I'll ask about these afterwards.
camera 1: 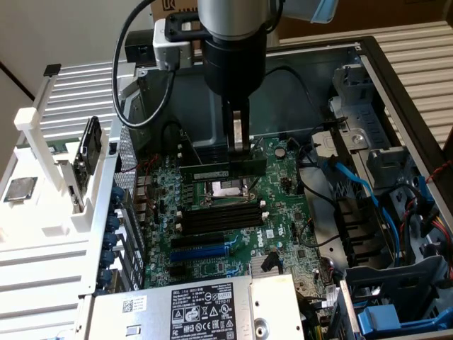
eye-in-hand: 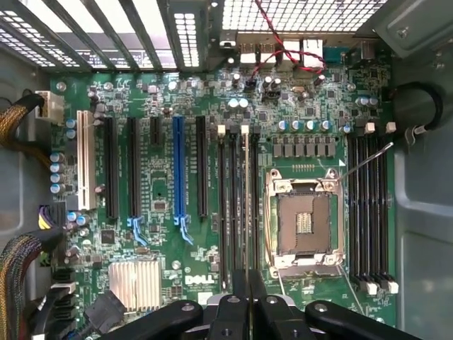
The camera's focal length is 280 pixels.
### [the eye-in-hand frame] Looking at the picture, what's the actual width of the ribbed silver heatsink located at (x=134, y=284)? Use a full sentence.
A gripper closing on the ribbed silver heatsink located at (x=134, y=284) needs an opening of about 1.8in.

